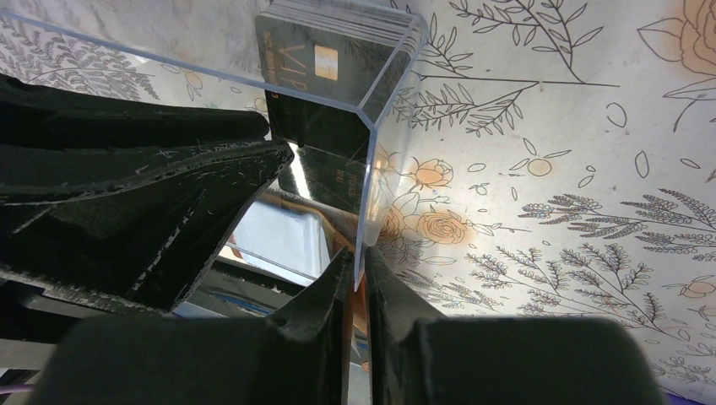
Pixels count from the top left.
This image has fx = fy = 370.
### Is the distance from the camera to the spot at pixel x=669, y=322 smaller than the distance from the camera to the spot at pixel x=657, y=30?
no

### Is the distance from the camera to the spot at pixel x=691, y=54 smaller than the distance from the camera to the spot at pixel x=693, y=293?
yes

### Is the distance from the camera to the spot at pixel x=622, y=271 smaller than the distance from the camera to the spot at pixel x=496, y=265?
yes

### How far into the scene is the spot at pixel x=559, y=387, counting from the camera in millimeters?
30 millimeters

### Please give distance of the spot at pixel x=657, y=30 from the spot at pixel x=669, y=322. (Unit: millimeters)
162 millimeters

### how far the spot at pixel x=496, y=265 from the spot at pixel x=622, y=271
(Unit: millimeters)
59 millimeters

